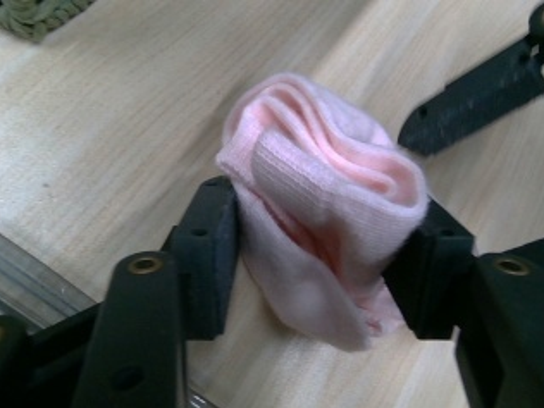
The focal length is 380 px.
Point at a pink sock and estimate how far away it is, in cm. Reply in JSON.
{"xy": [329, 185], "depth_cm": 7.5}
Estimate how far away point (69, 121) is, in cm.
9.9
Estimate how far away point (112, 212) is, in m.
0.098
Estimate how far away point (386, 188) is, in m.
0.084
